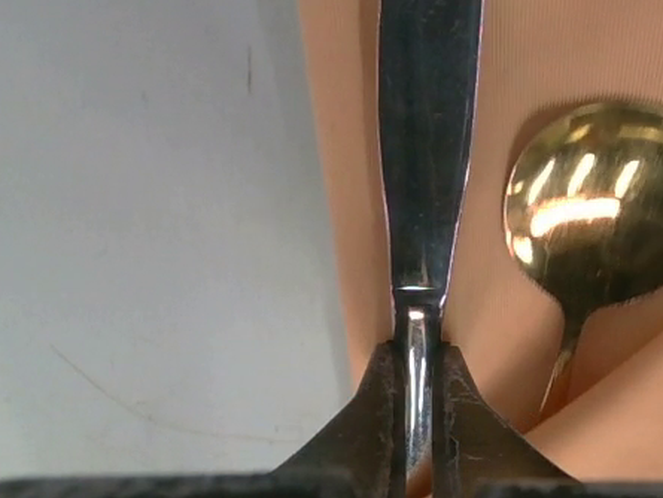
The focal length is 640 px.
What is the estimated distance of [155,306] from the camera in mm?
178

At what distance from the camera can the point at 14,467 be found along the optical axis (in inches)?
9.23

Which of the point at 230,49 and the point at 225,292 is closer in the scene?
the point at 230,49

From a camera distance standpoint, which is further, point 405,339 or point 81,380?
point 81,380

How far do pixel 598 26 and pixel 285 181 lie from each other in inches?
2.87

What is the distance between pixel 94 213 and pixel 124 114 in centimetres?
3.0

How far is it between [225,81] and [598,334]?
0.313 ft

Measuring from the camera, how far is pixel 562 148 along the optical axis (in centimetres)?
11.6

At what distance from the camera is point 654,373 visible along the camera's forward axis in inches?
4.90

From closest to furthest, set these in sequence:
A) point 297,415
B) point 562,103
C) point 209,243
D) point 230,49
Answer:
point 562,103 → point 230,49 → point 209,243 → point 297,415

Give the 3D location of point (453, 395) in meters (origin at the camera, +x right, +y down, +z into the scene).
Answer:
(0.020, 0.024, 0.103)

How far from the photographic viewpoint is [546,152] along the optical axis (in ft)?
0.39

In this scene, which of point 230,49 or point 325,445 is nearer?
point 325,445

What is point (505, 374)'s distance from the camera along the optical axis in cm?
14.4

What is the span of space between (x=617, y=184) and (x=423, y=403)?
0.180 ft

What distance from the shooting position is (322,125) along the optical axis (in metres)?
0.14

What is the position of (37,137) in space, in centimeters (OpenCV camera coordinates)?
(-6.6, -2.5, 15.9)

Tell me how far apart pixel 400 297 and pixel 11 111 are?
0.323ft

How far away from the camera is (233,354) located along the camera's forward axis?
18.0 cm

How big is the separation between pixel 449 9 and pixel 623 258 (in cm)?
5.9

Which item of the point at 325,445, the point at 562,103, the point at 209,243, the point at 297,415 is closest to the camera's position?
the point at 325,445

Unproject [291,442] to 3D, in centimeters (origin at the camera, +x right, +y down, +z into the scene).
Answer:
(-1.1, 5.8, 19.2)

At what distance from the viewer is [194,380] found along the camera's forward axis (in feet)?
0.62
